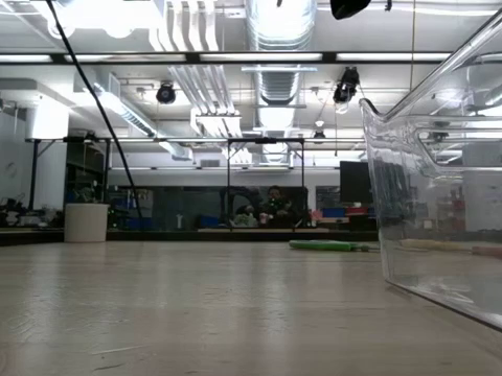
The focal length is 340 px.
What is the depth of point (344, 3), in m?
0.325
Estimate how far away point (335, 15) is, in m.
0.346
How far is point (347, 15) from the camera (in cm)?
34.7
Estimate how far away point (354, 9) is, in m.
0.333
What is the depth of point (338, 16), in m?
0.346
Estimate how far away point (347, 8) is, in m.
0.327
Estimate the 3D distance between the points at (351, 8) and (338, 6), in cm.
1.5
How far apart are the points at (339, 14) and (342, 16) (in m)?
0.009
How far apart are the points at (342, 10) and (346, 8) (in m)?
0.006
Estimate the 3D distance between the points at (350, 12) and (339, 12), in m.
0.012
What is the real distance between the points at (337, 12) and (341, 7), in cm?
1.1
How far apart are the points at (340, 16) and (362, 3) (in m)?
0.030
